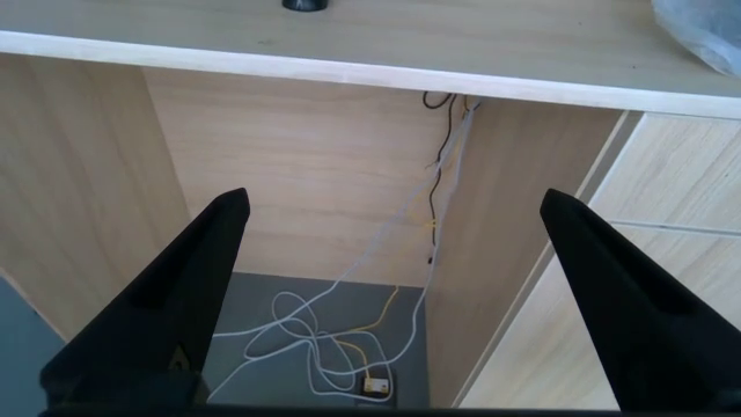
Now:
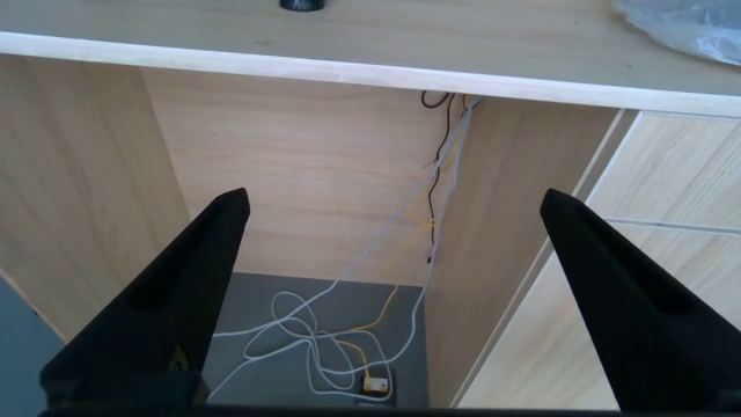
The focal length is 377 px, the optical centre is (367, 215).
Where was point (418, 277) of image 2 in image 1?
[419, 278]
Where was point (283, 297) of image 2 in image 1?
[283, 297]
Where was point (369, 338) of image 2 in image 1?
[370, 339]
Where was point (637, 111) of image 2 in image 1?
[641, 113]
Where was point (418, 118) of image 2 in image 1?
[420, 119]
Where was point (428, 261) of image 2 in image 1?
[429, 262]
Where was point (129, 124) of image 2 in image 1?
[130, 124]
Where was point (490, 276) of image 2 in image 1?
[491, 277]
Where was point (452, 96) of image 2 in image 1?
[454, 97]
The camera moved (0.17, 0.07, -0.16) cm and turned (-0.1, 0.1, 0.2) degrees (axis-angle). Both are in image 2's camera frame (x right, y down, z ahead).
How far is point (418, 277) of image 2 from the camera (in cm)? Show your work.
Match in image 1: (419, 278)
Lens distortion: small
Corrected for the turn = (419, 278) rotated by (0.1, -0.1, -0.2) degrees = (419, 277)
Disparity in x = 419 - 418 = 1 px, too small to triangulate
Depth by eye ≈ 119.1 cm
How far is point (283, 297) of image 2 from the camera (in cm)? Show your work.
Match in image 1: (283, 297)
Lens distortion: small
Corrected for the turn = (283, 297) rotated by (0.1, -0.1, -0.2) degrees = (283, 297)
Disparity in x = 283 - 283 = 0 px, too small to triangulate
Depth by eye ≈ 115.0 cm
